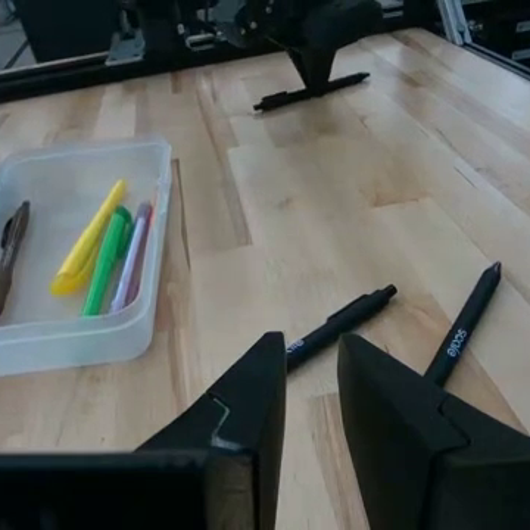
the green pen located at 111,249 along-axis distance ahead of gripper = 21.5 cm
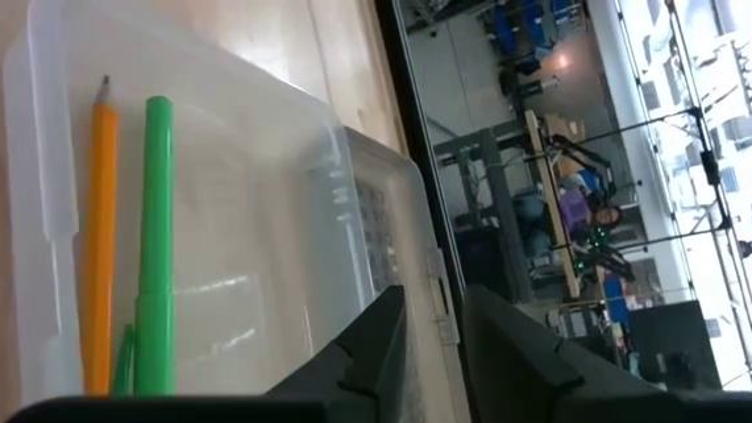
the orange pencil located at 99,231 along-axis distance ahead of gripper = 3.1 cm
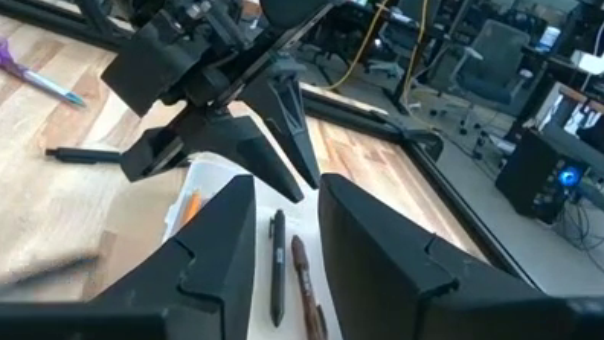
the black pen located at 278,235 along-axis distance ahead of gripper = 27.4 cm
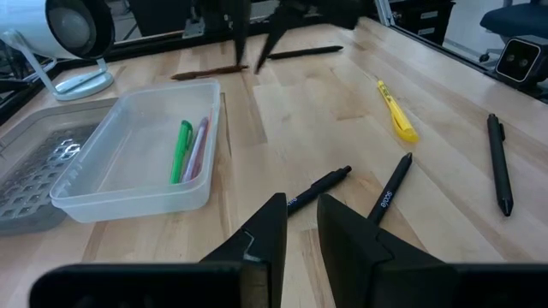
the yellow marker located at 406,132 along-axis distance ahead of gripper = 19.9 cm
